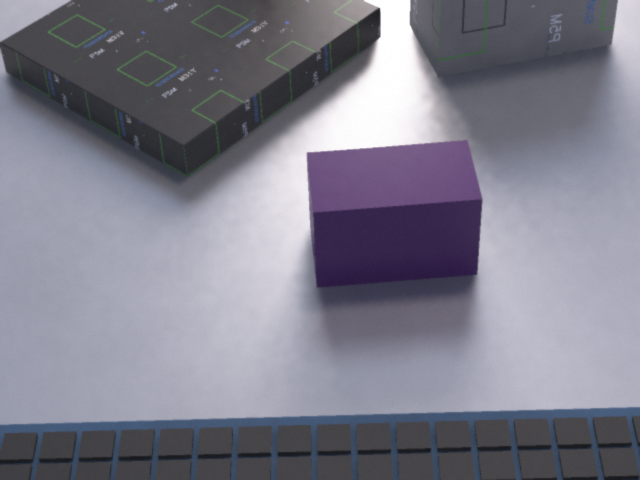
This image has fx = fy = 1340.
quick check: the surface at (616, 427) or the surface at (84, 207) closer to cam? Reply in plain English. The surface at (616, 427) is closer to the camera.
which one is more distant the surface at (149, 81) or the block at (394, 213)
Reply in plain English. The surface at (149, 81) is deeper.
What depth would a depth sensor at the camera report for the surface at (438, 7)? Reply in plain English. I'd say 84.0 centimetres.
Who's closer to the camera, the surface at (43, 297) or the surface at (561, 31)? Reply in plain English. The surface at (43, 297) is nearer the lens.
